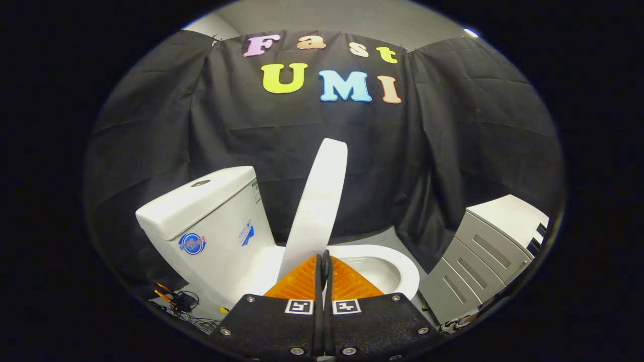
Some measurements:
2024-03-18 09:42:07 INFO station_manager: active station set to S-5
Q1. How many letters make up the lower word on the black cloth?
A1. Three

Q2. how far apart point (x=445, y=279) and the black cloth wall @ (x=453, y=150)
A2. roughly 86.7 cm

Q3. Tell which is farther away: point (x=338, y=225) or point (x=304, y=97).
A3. point (x=338, y=225)

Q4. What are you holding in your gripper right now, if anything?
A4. Nothing

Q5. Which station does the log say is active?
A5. S-5

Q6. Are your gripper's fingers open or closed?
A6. Closed

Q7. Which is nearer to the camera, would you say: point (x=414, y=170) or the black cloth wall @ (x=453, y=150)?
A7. the black cloth wall @ (x=453, y=150)

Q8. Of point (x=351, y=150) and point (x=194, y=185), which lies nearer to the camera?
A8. point (x=194, y=185)

